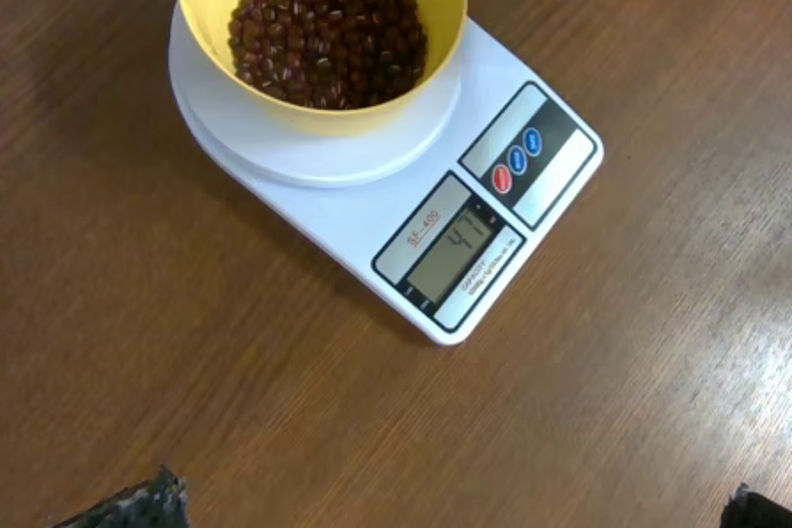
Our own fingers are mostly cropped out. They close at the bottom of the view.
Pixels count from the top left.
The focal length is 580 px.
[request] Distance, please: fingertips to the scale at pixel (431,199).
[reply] ~22.5cm
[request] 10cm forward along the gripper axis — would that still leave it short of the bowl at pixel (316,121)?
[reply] yes
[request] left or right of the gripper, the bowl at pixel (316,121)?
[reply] left
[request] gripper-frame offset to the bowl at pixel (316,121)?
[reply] left by 6.1cm, up by 3.9cm and forward by 18.3cm
